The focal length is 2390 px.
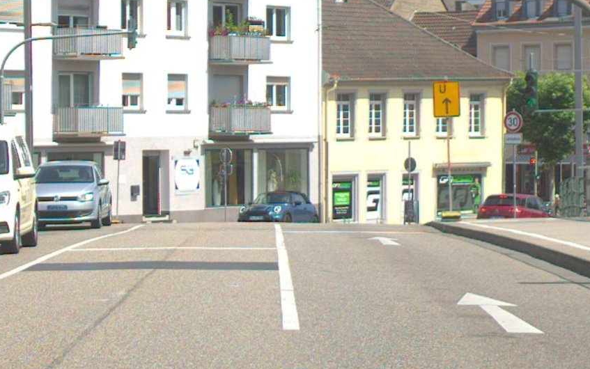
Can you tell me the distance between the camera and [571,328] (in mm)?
17619

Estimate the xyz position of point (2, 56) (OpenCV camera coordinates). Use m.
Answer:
(-9.76, -4.25, 79.38)

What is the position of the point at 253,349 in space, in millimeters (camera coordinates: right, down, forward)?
(-270, 1056, 15367)

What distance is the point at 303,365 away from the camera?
47.3ft

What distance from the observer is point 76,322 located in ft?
57.9

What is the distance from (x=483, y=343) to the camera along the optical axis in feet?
53.5

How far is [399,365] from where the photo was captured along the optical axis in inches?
572

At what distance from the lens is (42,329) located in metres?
17.0

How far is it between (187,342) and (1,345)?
124cm

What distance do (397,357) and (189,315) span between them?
3792 mm

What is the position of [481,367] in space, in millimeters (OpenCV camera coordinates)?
(1129, 1101, 14583)

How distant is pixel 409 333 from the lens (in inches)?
669

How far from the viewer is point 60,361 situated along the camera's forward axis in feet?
47.6

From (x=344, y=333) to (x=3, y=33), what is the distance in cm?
6372

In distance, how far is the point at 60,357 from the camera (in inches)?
578
